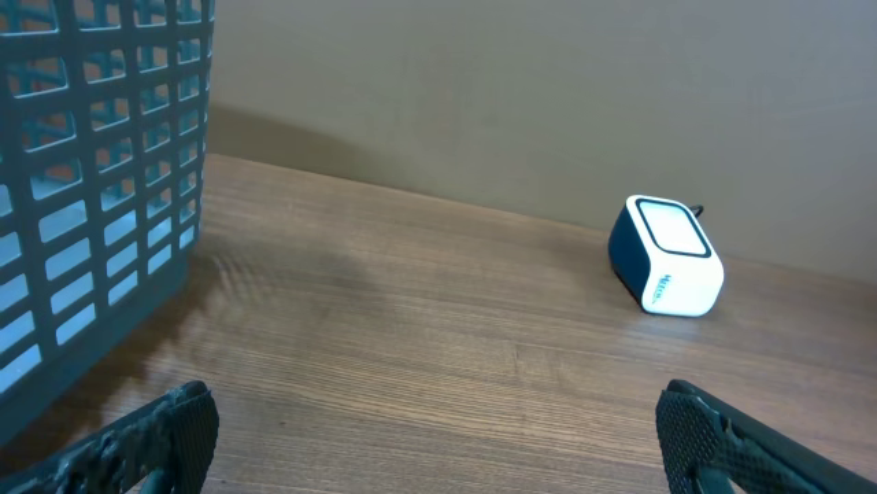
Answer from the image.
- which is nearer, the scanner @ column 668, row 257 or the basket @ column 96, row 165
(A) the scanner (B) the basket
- B
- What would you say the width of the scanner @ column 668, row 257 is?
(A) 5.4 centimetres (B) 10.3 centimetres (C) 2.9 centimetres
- B
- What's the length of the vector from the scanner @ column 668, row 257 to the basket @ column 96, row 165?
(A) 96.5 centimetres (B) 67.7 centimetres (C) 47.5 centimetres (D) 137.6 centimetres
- C
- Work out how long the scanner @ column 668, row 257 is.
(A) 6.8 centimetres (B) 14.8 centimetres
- B
